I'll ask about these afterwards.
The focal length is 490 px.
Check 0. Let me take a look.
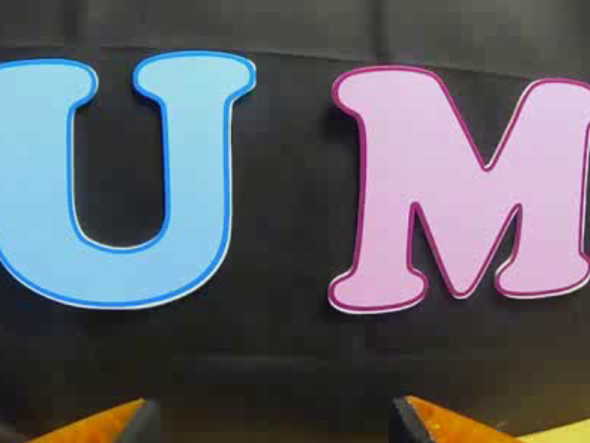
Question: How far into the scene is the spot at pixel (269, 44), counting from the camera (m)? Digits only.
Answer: 0.485

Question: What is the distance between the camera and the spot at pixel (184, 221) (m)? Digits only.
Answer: 0.500

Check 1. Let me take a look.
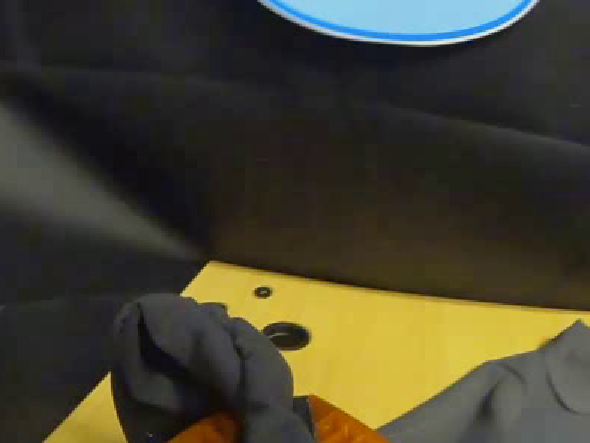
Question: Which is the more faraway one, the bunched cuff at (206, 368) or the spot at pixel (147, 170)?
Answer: spot at pixel (147, 170)

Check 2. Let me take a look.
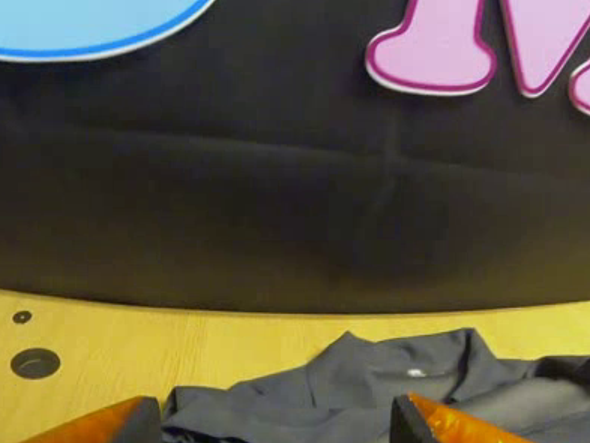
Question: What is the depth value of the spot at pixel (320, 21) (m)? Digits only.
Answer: 0.343

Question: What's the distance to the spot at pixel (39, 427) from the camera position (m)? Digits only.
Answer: 0.350

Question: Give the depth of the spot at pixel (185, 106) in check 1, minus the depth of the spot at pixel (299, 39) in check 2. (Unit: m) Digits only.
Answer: 0.115

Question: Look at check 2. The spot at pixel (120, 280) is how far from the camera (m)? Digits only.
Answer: 0.512

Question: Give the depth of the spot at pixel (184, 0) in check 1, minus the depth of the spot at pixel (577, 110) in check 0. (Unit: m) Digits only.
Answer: -0.114

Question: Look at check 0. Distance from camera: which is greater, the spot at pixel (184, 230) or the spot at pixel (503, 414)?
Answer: spot at pixel (503, 414)

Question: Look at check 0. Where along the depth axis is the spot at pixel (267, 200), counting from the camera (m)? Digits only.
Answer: 0.508

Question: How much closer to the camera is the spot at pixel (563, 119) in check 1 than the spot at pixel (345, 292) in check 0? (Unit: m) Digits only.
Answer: 0.133

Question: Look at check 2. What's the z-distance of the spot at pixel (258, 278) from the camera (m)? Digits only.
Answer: 0.520

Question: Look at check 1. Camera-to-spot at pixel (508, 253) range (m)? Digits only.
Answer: 0.514

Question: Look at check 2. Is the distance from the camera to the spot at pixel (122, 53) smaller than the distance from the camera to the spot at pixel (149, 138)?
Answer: yes

